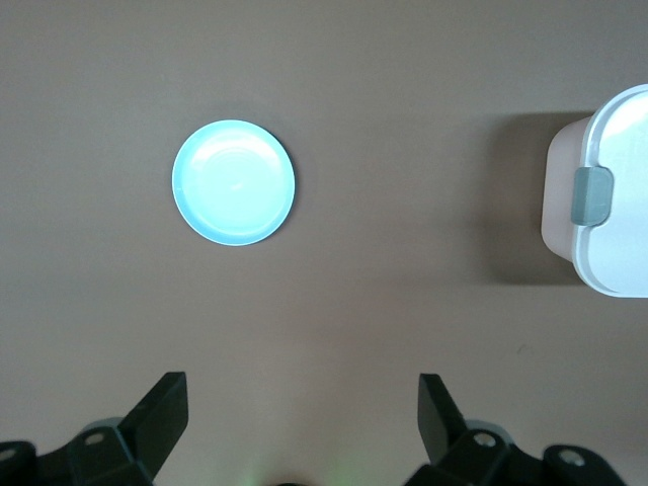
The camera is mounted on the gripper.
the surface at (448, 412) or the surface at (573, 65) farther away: The surface at (573, 65)
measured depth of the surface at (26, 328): 65.8 centimetres
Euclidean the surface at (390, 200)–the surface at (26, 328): 64.2 centimetres
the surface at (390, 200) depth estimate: 59.7 centimetres
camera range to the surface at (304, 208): 60.4 centimetres
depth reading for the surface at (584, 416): 65.0 centimetres
